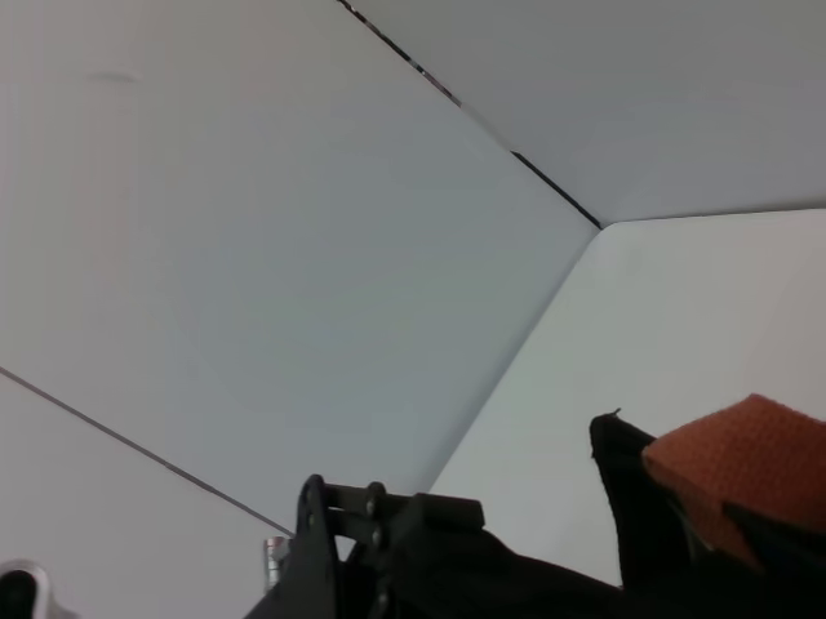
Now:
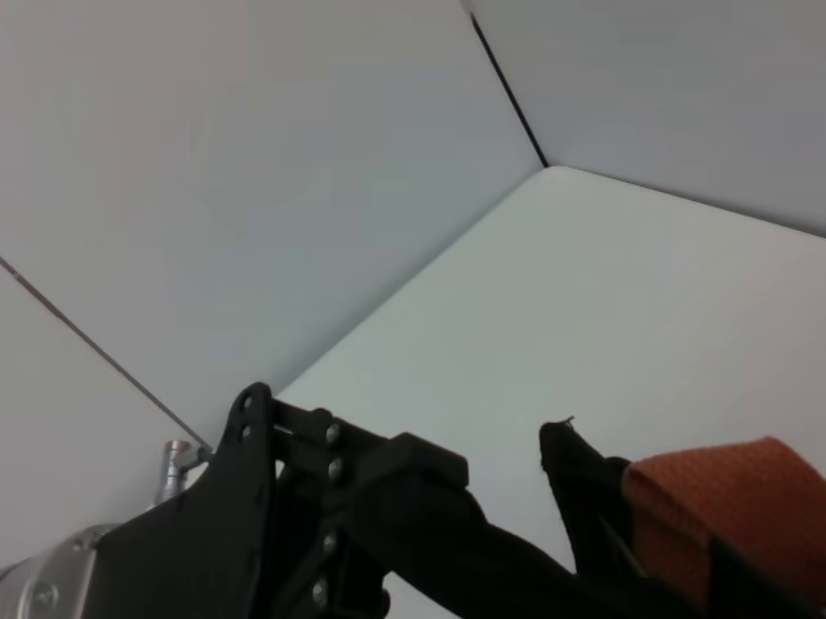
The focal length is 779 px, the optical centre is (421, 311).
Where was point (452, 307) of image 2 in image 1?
[547, 384]
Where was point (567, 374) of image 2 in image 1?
[662, 413]
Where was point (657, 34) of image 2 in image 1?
[634, 83]
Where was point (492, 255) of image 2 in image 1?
[571, 325]
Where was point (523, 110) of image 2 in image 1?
[560, 187]
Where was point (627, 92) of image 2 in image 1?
[635, 140]
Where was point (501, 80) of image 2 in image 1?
[531, 169]
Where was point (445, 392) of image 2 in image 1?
[559, 465]
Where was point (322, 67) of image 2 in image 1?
[367, 212]
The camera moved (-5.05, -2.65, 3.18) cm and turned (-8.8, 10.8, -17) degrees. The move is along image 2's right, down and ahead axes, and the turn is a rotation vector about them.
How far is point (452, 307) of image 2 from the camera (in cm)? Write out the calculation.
Same point in image 1: (547, 384)
Lens distortion: small
Corrected for the turn = (547, 384) rotated by (8.8, -10.8, 17) degrees = (392, 277)
Disparity in x = 392 - 452 = -60 px
Pixels from centre = 392 - 421 = -29 px
Depth = (focal length × move right - pixels from centre × move ahead) / disparity = (779 × (-5.05) - (-29) × 3.18) / (-60) = (-3933.95 - (-92.22)) / (-60) = -3841.73 / (-60) = 64.0 cm
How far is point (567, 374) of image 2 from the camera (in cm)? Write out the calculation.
Same point in image 1: (662, 413)
Lens distortion: small
Corrected for the turn = (662, 413) rotated by (8.8, -10.8, 17) degrees = (487, 334)
Disparity in x = 487 - 567 = -80 px
Pixels from centre = 487 - 421 = 66 px
Depth = (focal length × move right - pixels from centre × move ahead) / disparity = (779 × (-5.05) - 66 × 3.18) / (-80) = (-3933.95 - 209.88) / (-80) = -4143.83 / (-80) = 51.8 cm
